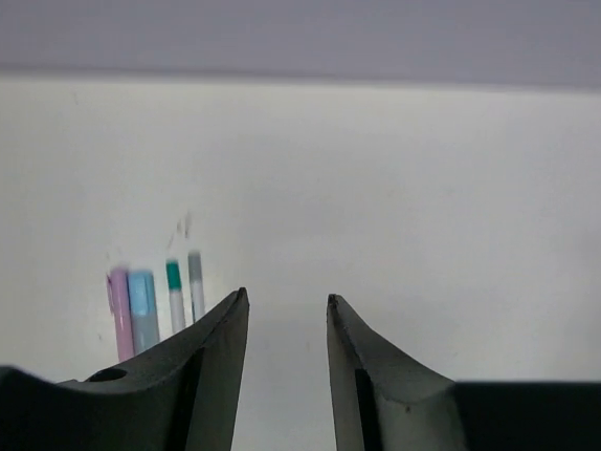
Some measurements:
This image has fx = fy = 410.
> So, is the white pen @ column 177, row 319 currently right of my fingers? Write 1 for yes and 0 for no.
0
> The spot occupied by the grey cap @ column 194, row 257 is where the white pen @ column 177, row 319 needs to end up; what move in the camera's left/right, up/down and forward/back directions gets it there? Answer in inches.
0.6 right / 2.5 up / 0.5 forward
